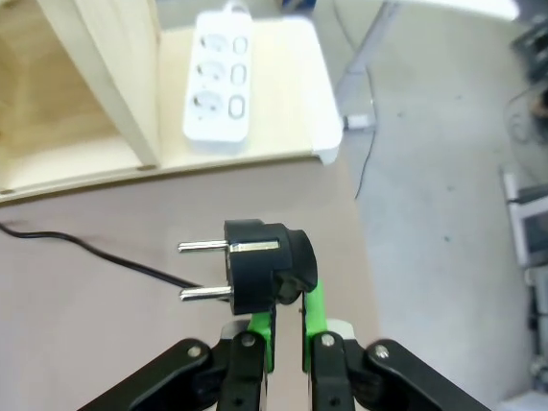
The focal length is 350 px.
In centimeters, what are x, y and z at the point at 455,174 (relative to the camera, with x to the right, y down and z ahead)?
(86.9, -15.0, 150.6)

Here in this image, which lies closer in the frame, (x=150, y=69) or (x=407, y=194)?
(x=150, y=69)

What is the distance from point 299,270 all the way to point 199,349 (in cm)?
4.5

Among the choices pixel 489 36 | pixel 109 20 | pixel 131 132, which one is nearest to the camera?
pixel 109 20

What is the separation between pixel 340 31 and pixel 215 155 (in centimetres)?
152.2

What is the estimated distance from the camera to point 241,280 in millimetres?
116

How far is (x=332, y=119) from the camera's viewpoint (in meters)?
0.412

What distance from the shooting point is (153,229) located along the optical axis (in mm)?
410

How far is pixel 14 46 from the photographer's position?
31.9 cm

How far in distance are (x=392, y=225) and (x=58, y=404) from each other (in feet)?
4.377

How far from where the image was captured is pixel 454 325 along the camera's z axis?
4.452 feet

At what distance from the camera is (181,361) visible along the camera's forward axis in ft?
0.299

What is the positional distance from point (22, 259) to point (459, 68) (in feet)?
6.813

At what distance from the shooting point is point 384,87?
1.546 m

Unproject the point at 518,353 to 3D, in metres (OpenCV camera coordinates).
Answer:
(1.275, 0.772, 1.368)

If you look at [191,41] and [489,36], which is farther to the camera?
[489,36]

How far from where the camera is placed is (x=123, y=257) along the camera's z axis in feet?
1.304
